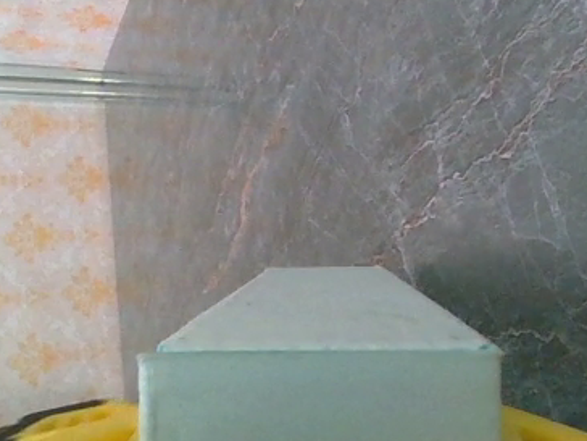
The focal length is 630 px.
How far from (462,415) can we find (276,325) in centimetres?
2.7

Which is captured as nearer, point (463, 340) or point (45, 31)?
point (463, 340)

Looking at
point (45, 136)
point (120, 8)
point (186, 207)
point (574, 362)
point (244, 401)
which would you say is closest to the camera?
point (244, 401)

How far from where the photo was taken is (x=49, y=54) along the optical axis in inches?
29.77

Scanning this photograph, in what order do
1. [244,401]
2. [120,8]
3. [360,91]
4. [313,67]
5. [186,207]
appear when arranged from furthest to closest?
[120,8] > [186,207] > [313,67] > [360,91] > [244,401]

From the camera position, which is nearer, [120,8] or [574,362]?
[574,362]

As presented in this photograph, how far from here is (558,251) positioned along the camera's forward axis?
0.516 ft

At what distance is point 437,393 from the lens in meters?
0.070

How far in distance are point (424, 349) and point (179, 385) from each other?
0.027 metres

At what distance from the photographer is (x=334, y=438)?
0.070 metres

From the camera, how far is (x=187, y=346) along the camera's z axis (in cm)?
7.3

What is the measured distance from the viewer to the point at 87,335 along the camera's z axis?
0.776 metres

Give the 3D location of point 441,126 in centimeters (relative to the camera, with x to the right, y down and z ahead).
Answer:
(4.7, -3.0, 19.8)

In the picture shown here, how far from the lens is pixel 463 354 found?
7.0 centimetres

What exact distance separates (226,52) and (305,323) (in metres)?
0.320

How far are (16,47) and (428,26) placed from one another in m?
0.655

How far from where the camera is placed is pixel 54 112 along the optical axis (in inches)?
31.83

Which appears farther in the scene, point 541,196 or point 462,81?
point 462,81

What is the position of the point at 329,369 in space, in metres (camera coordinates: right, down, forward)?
(0.004, 0.016, 0.070)

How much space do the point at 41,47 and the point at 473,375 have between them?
0.767 meters

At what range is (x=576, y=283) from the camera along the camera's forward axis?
0.153m

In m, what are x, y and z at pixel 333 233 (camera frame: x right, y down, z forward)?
(0.017, 0.005, 0.268)

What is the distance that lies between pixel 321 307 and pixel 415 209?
0.395 feet
